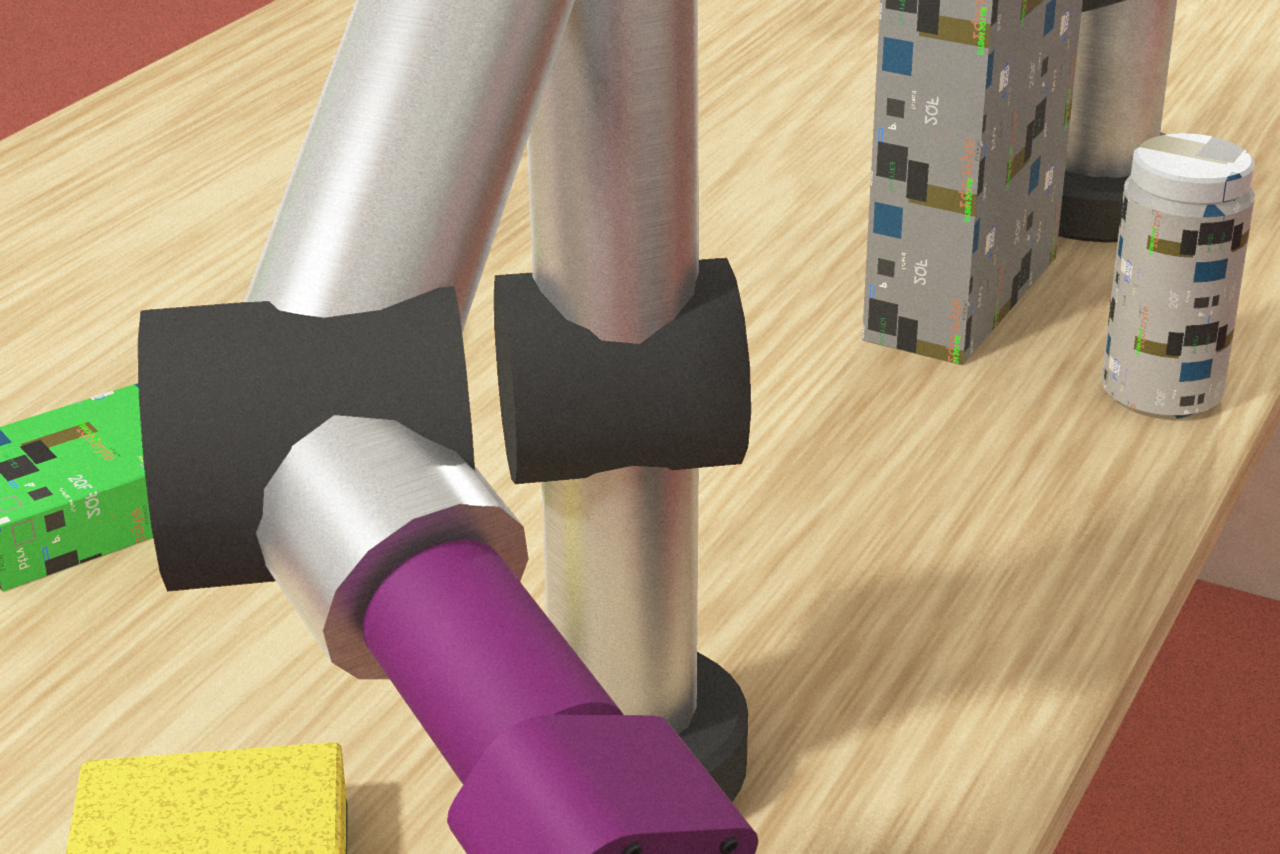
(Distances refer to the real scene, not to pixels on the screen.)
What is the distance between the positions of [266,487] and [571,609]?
289 mm

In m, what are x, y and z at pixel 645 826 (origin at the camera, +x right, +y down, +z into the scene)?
(0.001, 0.092, 0.489)

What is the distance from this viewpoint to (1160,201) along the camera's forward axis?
110.9 centimetres

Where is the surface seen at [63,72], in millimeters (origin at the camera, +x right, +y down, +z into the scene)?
(-987, -607, 3638)

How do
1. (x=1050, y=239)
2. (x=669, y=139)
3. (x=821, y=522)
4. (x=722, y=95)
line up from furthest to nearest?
1. (x=722, y=95)
2. (x=1050, y=239)
3. (x=821, y=522)
4. (x=669, y=139)

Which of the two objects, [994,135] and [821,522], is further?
[994,135]

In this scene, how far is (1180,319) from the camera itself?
44.54 inches

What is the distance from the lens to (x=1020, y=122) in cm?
120.4

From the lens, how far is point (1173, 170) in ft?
3.617

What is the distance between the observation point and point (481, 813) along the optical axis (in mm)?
501

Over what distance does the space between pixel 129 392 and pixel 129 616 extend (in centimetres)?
15.7

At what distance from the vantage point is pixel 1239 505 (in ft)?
7.409

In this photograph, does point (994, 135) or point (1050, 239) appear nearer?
point (994, 135)

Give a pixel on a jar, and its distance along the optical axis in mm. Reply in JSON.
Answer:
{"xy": [1178, 275], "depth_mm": 1119}

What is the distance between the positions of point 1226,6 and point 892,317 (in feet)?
2.182

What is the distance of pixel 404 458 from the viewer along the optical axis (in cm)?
56.3

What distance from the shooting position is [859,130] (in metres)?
1.518

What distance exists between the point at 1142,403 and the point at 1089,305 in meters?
0.136
